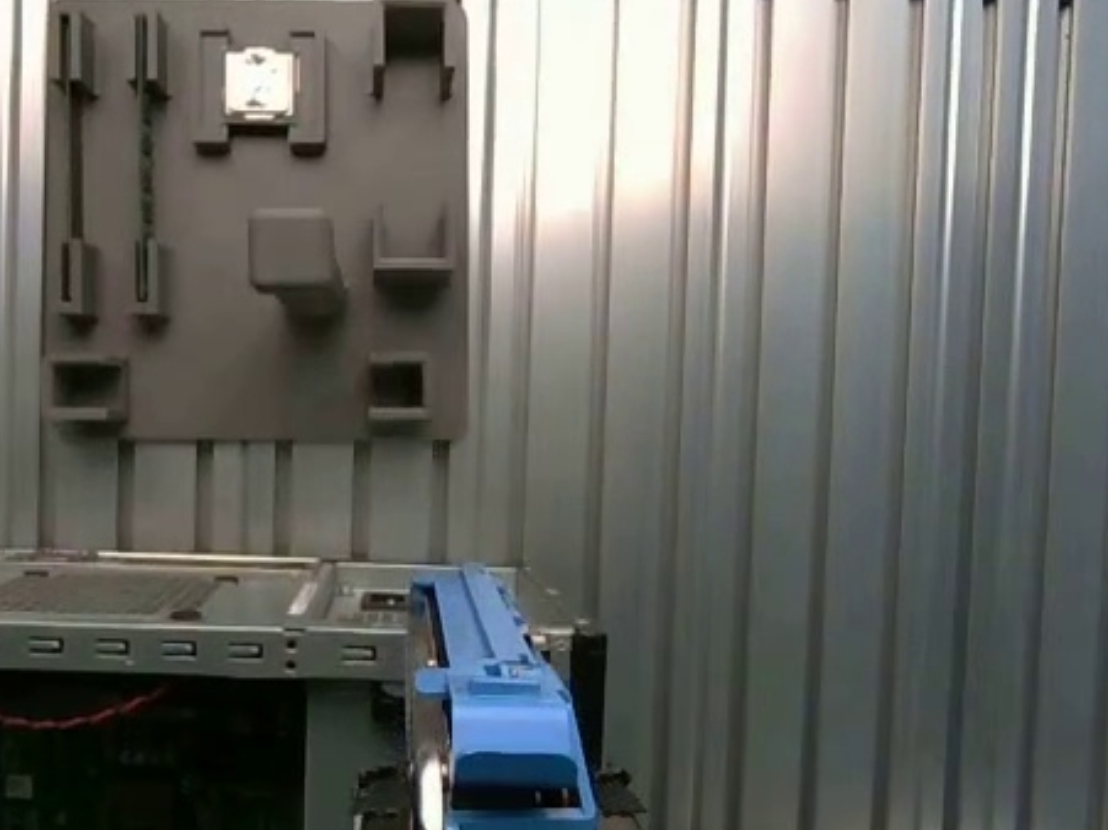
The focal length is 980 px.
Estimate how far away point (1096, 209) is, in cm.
50.4
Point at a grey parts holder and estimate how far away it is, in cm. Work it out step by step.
Position in the image: (254, 158)
Endpoints: (256, 1), (256, 438)
Apparent size = 438 - 1 = 437 px
Physical size ≈ 21.4 cm
Distance from the camera = focal length · physical size / apparent size = 980 · 21.4 / 437 = 48.0 cm
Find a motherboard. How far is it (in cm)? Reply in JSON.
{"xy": [47, 796], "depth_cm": 47.5}
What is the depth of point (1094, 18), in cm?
50.0
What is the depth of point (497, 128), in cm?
49.1
